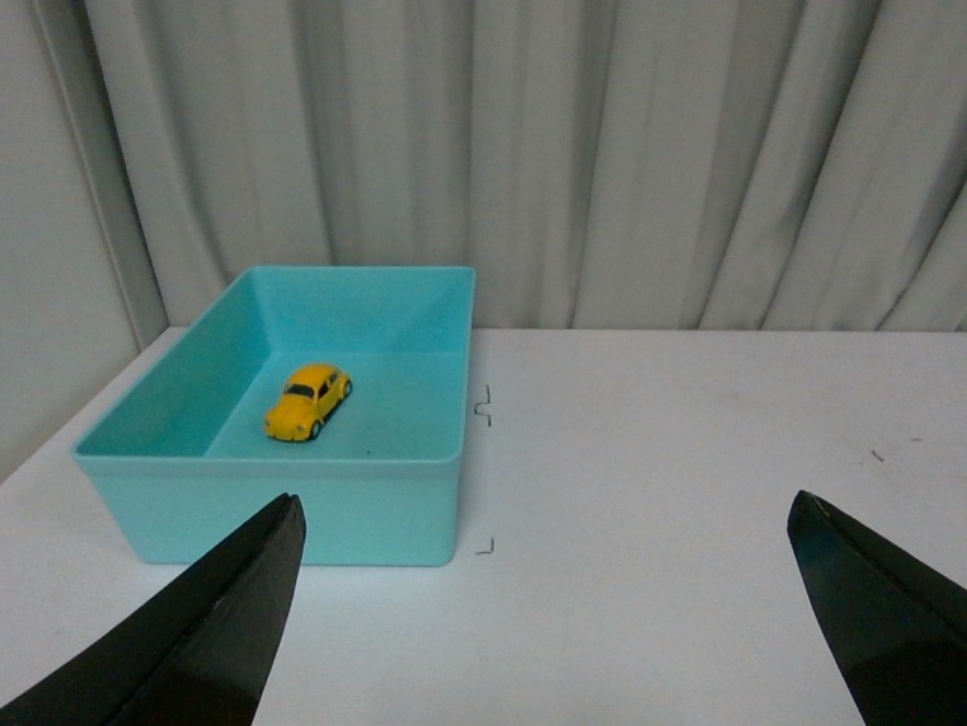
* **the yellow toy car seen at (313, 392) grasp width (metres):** 0.047
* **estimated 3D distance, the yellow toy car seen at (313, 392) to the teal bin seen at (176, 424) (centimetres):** 10.9
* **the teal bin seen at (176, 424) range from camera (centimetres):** 47.2
